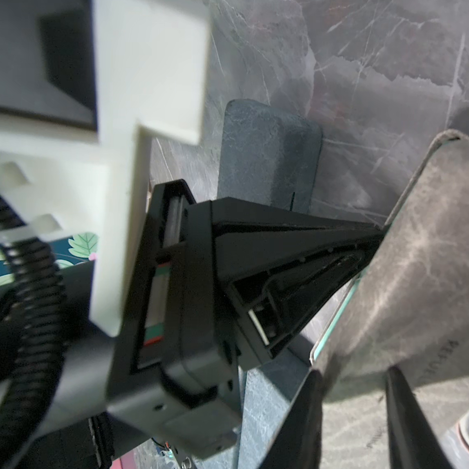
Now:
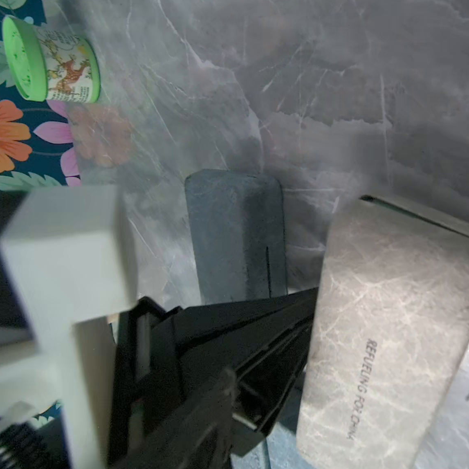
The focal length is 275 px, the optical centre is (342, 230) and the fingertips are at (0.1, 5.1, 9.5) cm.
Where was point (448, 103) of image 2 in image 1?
out of view
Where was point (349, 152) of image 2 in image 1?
[406, 112]
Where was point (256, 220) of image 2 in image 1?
[291, 160]
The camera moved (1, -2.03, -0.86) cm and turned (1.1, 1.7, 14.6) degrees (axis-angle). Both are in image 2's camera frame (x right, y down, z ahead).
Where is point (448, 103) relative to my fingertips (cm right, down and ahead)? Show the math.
Match in image 1: out of view, so can't triangulate
Depth by eye ≈ 12.6 cm
Right of the camera ≈ 4.9 cm
Down from the camera ≈ -5.4 cm
Offset = (right, down, depth) − fingertips = (4.9, -5.4, 12.6) − (0.1, 5.1, 9.5) = (4.8, -10.5, 3.1) cm
If I closed now, would that point be between the fingertips? no
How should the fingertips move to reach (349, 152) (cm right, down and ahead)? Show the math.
Match in image 1: (406, 112)
Lens distortion: small
Without the rotation = (406, 112) rotated by (-1.1, -1.7, -14.6) degrees = (366, 108)
Parallax in y = 108 − 152 = -44 px
Pixels from centre = 108 − 230 = -122 px
Depth = (focal length × move down − pixels from centre × move ahead) ÷ parallax = (275 × (-2.03) − (-122) × (-0.86)) ÷ (-44) = (-558.25 − 104.92) ÷ (-44) = -663.17 ÷ (-44) = 15.1 cm
Right of the camera ≈ 0.4 cm
Down from the camera ≈ -4.0 cm
Offset = (right, down, depth) − fingertips = (0.4, -4.0, 15.1) − (0.1, 5.1, 9.5) = (0.3, -9.1, 5.6) cm
If I closed now, would that point be between the fingertips? no
